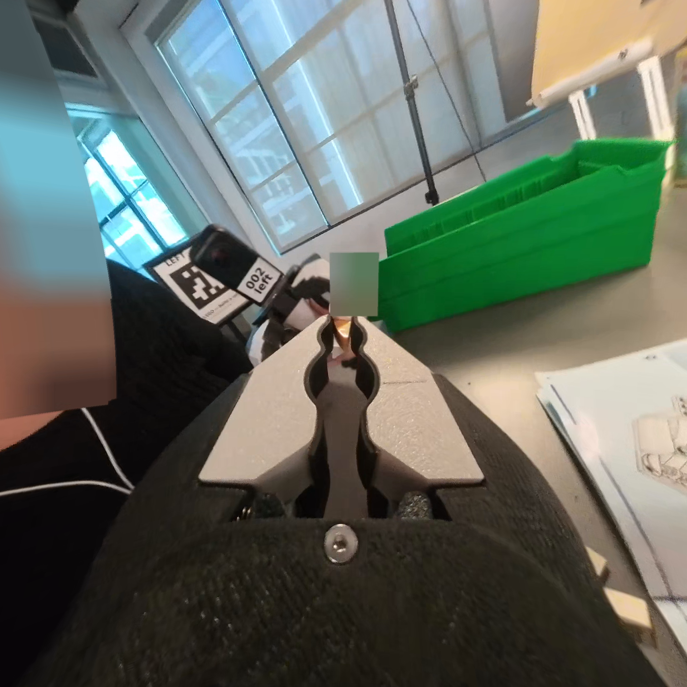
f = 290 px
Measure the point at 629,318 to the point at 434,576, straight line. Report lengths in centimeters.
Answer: around 28.6 cm
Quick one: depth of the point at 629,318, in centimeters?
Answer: around 22.8 cm
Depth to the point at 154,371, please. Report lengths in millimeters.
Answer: around 299 mm
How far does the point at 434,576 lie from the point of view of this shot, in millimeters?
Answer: around 46 mm
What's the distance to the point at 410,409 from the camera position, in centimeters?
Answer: around 8.2 cm
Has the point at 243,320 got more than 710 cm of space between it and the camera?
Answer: no
